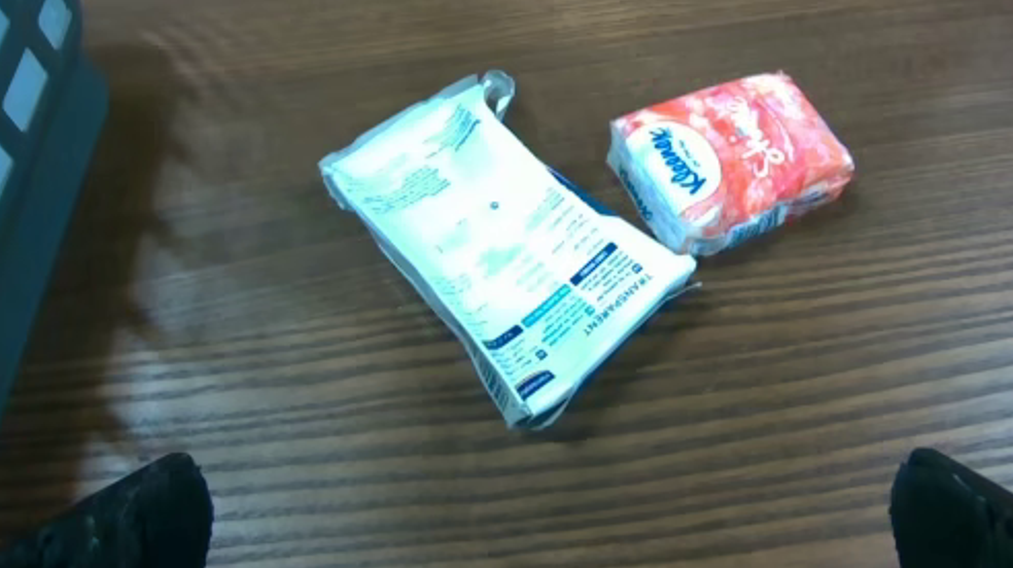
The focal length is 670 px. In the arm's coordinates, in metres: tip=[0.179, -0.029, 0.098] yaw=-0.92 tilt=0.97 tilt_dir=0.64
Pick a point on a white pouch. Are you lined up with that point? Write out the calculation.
White pouch: pixel (542, 278)
Where the gripper would land if it went straight down: (547, 562)
Error right in the image: about -0.002 m
Error up in the image: about 0.080 m
Image right, in the arm's axes = (cos(yaw), sin(yaw)) = (cos(-0.92), sin(-0.92)) = (0.606, -0.796)
Image up, in the arm's axes = (-sin(yaw), cos(yaw)) = (0.796, 0.606)
Move = error right * image right + error up * image up = -0.002 * (0.606, -0.796) + 0.080 * (0.796, 0.606) = (0.062, 0.050) m
Goal = tip + move = (0.179, -0.029) + (0.062, 0.050) = (0.241, 0.021) m
Distance to move = sqrt(0.062^2 + 0.050^2) = 0.080 m
Lined up (within 0.02 m)? 0.080 >= 0.02, so no
